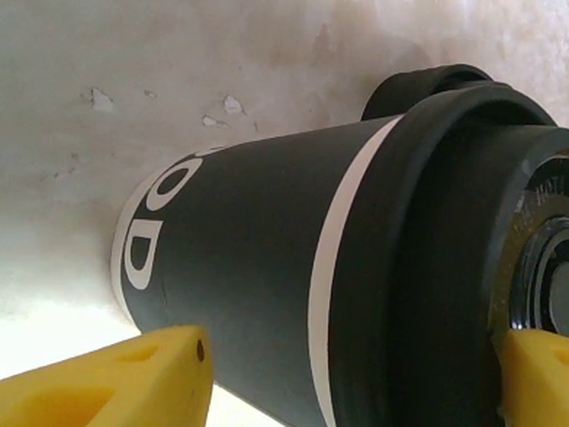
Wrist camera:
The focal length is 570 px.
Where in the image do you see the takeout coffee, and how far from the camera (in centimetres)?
column 260, row 246, 11 cm
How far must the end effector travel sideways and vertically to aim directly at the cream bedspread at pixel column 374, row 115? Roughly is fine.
Cream bedspread not visible
